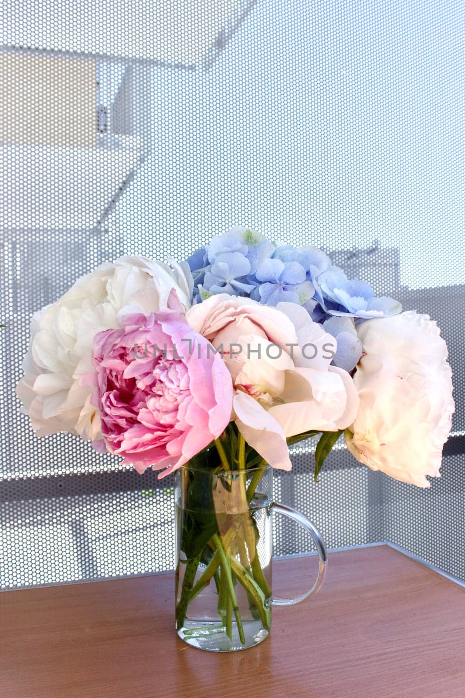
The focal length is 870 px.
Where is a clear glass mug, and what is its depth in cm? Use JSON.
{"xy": [229, 556], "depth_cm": 69.5}
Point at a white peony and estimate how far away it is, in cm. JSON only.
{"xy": [77, 337], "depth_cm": 62.9}
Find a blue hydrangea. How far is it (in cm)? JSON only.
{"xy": [290, 284], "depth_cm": 67.9}
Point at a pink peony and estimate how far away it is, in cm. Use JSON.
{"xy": [159, 390], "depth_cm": 56.4}
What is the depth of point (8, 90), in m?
0.900
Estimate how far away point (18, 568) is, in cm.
92.0
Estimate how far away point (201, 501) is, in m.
0.703
